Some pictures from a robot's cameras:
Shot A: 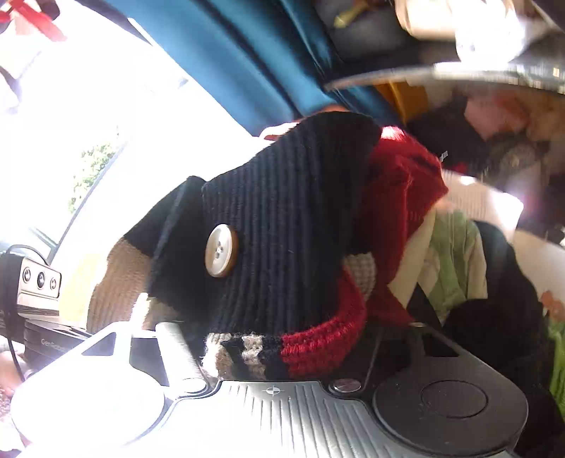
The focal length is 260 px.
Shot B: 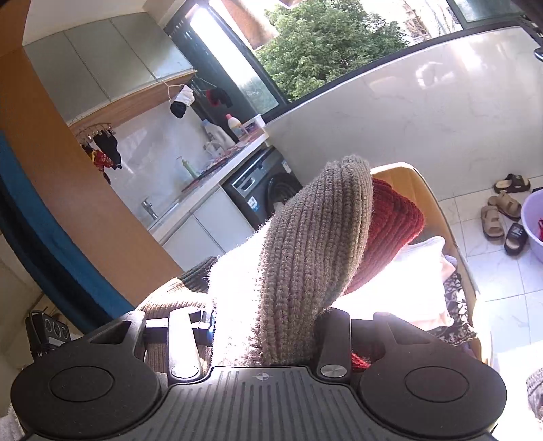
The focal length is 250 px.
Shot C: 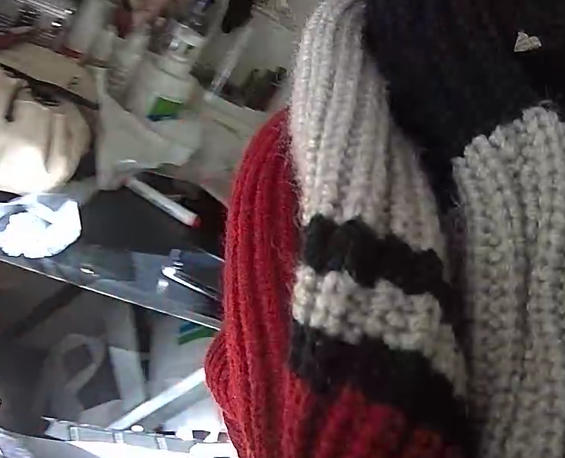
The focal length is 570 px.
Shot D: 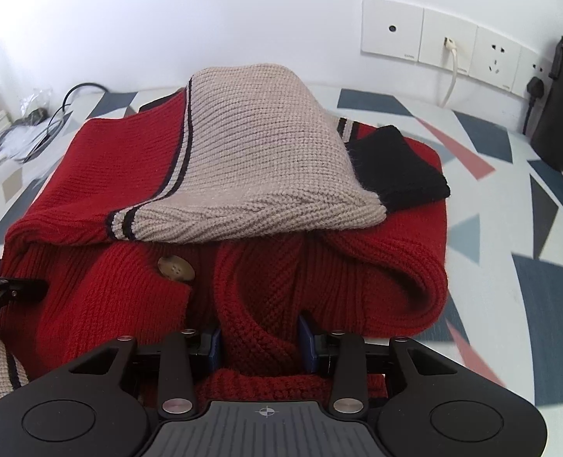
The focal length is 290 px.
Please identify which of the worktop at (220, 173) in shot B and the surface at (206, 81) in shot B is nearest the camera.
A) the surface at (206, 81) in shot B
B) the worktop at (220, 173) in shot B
B
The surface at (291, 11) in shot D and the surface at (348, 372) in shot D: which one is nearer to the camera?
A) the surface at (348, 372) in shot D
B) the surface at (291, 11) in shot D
A
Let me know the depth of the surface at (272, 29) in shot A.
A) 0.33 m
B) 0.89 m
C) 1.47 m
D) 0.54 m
A
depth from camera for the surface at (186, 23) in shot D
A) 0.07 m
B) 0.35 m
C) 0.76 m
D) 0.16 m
B
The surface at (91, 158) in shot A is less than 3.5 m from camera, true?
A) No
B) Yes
B
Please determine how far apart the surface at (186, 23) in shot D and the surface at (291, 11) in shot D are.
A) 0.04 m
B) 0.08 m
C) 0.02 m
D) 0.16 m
D
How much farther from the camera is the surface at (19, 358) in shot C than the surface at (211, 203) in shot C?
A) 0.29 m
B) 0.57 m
A
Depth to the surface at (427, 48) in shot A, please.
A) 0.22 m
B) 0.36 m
A
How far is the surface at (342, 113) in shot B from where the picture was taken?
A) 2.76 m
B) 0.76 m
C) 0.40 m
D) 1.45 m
D
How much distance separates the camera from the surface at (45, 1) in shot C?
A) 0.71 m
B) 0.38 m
A
